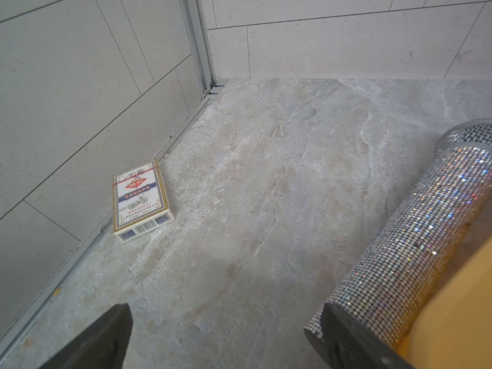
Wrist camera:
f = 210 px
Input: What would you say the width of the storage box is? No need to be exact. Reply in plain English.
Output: The storage box has a width of 6 centimeters.
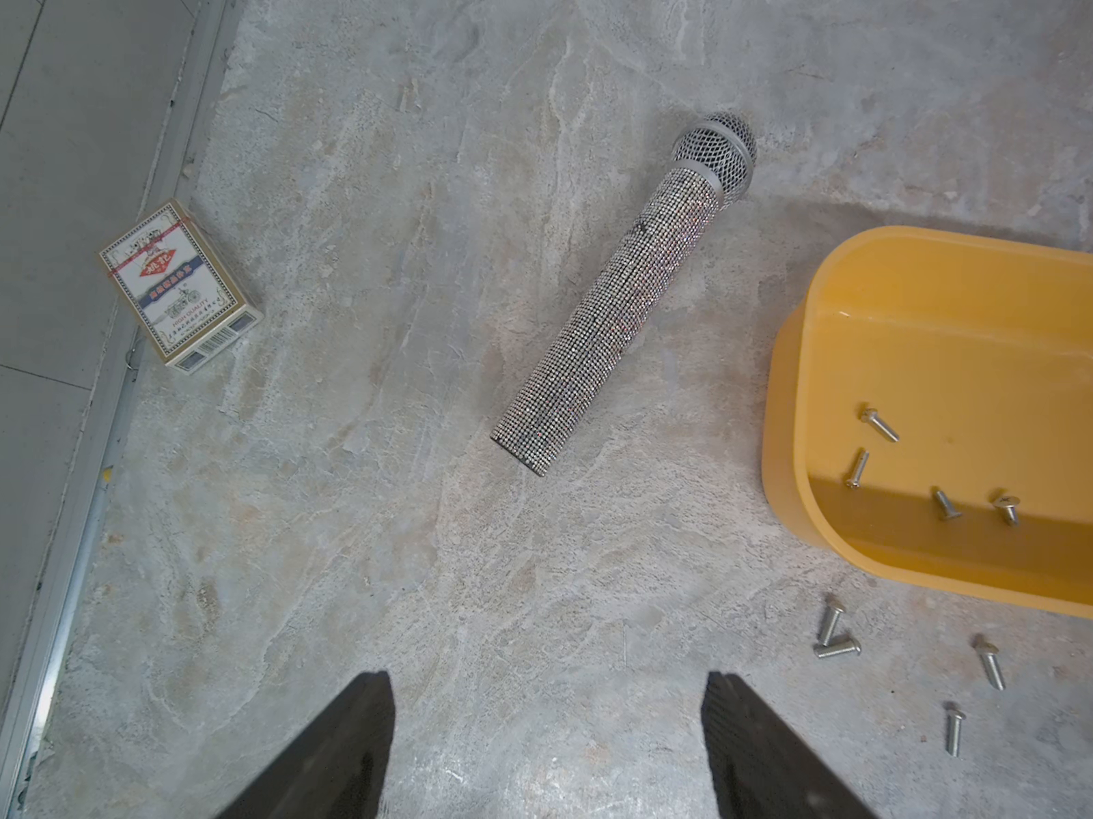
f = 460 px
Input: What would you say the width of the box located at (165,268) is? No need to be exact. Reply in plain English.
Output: The box located at (165,268) has a width of 6 centimeters.
